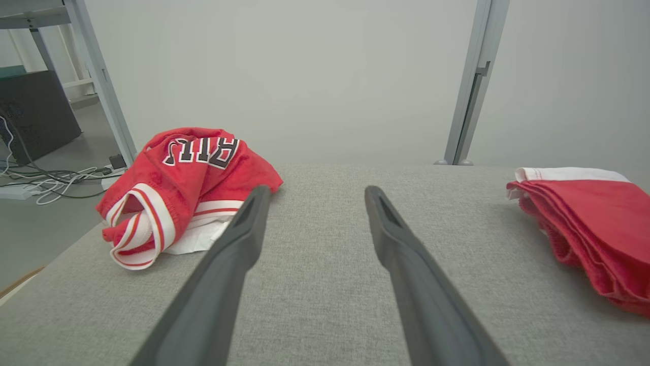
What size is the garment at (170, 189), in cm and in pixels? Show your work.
True size ≈ 17.3 cm
Opposite edges: (110, 225), (246, 145)
Size in the image = √((246 - 110)² + (225 - 145)²) = 158 px
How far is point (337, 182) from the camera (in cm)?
37.0
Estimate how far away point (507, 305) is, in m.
0.189
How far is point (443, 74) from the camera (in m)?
0.595
